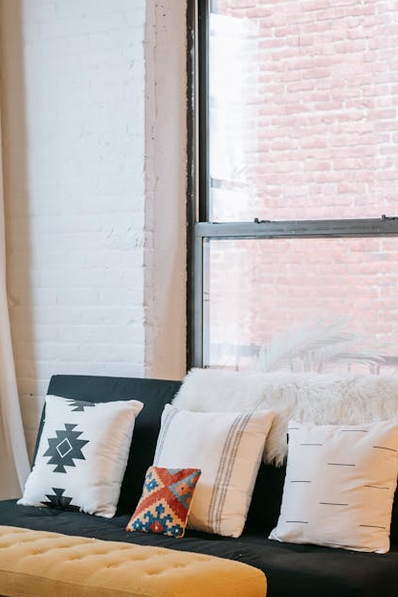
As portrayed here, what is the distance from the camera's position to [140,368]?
5020mm

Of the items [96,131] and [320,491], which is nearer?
[320,491]

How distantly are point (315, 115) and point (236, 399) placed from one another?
1.22 m

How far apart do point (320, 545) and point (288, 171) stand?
1.68 meters

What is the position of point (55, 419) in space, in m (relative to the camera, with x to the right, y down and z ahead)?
(-0.57, 0.48, 4.66)

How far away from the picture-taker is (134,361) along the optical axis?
16.5 ft

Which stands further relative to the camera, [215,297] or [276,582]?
[215,297]

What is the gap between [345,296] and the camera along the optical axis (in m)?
4.71

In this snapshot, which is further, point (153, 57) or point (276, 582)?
point (153, 57)

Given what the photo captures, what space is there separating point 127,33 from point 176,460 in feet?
6.22

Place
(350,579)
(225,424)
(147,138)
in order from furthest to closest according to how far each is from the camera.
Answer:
(147,138), (225,424), (350,579)

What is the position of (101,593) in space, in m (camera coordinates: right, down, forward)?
(-0.26, 0.80, 3.19)

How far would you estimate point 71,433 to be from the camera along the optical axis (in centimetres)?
456

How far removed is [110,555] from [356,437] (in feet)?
3.21

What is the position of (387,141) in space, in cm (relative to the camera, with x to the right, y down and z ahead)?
(73, -61, 463)

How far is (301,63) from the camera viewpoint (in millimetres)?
4854

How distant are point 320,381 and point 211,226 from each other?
1100 mm

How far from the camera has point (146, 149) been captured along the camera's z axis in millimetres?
5013

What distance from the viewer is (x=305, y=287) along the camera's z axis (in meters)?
4.82

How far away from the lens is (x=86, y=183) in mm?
5191

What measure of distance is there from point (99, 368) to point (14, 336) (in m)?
0.51

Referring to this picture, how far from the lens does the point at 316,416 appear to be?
164 inches

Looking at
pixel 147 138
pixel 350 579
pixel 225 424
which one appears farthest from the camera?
pixel 147 138
